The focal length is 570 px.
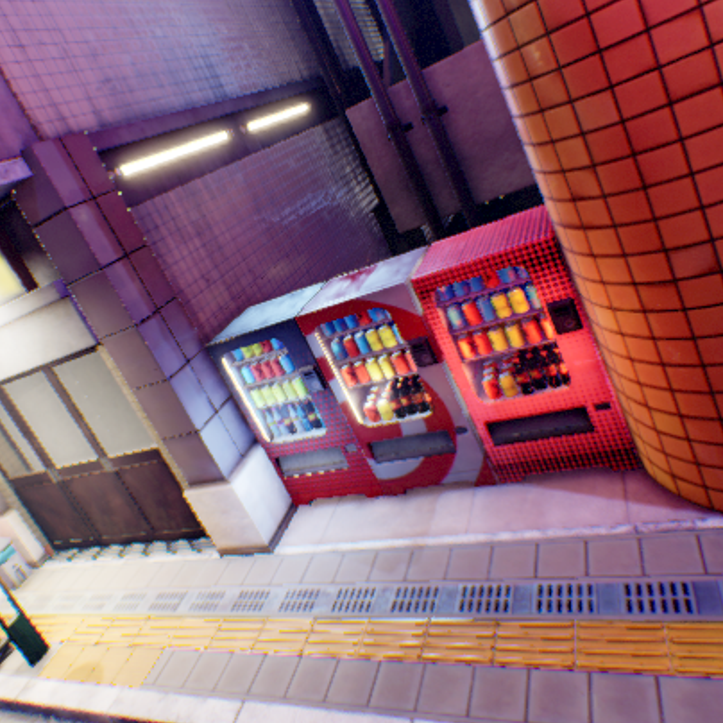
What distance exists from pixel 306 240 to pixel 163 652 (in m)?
5.39

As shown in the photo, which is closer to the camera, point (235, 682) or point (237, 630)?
point (235, 682)

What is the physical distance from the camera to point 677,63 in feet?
9.43

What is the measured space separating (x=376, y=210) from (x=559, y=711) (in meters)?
8.40

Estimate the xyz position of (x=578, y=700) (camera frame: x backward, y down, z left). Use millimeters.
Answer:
(-3585, 1869, -1192)

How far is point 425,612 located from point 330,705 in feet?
2.98

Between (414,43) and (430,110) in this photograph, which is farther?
(414,43)

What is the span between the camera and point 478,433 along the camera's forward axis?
5.18m

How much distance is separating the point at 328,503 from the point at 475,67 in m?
5.93

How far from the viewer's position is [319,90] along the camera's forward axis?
984 centimetres

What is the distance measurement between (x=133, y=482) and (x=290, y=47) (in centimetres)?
746

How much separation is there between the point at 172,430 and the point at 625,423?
4016 millimetres

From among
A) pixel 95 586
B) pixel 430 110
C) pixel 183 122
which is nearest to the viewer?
pixel 183 122

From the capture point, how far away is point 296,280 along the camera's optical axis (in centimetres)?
778

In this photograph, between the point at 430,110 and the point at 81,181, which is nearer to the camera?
the point at 81,181

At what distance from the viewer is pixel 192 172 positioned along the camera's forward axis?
6270 millimetres

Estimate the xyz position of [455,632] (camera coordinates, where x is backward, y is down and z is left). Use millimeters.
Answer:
(-4266, 1834, -618)

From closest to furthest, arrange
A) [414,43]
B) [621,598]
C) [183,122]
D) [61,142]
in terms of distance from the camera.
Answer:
[621,598] → [61,142] → [183,122] → [414,43]

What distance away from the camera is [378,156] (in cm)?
853

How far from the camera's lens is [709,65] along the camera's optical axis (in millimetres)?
2847

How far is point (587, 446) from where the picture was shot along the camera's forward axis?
4915mm

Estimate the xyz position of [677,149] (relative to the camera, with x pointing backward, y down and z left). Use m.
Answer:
(-3.08, -1.13, -1.64)

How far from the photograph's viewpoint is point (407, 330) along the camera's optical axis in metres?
4.85
